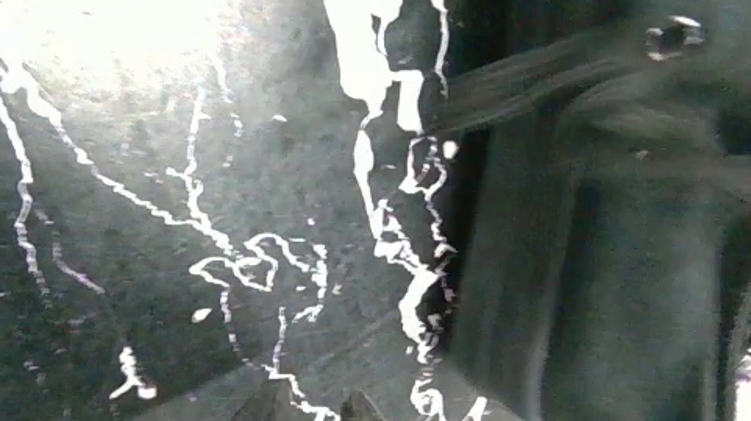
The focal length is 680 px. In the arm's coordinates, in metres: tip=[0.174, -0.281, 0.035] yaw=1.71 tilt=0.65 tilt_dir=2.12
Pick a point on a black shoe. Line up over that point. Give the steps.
Black shoe: pixel (717, 91)
Spot straight below the gripper: (266, 344)
Gap right in the image ≈ 0.063 m
Gap up in the image ≈ 0.064 m
Image right, in the arm's axes = (cos(yaw), sin(yaw)) = (cos(1.71), sin(1.71)) = (-0.139, 0.990)
Image up, in the arm's axes = (-sin(yaw), cos(yaw)) = (-0.990, -0.139)
Move = gap right · image right + gap up · image up = 0.063 · (-0.139, 0.990) + 0.064 · (-0.990, -0.139) = (-0.072, 0.053) m
New position = tip + move = (0.174, -0.281) + (-0.072, 0.053) = (0.102, -0.228) m
Distance to move = √((-0.072)² + 0.053²) = 0.089 m
Lined up to begin with (within 0.02 m)? 0.089 ≥ 0.02, so no
